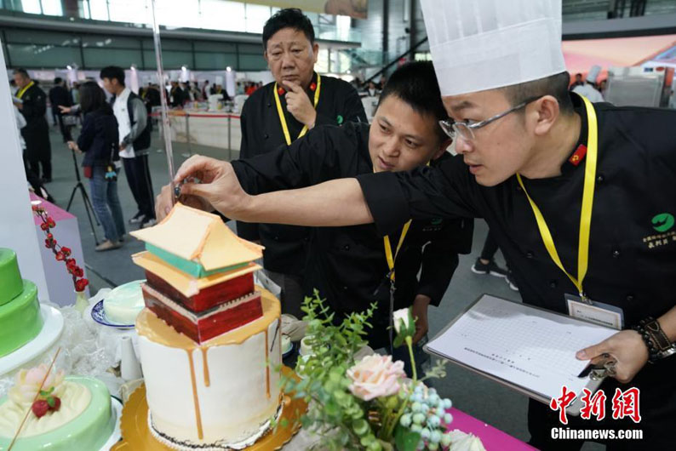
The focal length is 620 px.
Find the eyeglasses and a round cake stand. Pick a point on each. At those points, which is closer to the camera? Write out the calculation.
Eyeglasses: at (471, 128), depth: about 102.3 cm
Round cake stand: at (148, 443), depth: about 91.3 cm
Compare the depths: 91.3 < 102.3
Answer: round cake stand
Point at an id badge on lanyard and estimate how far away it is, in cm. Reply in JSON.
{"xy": [581, 299], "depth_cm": 112.3}
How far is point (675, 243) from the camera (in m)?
1.04
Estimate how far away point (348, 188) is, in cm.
124.0
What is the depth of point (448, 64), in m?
1.08
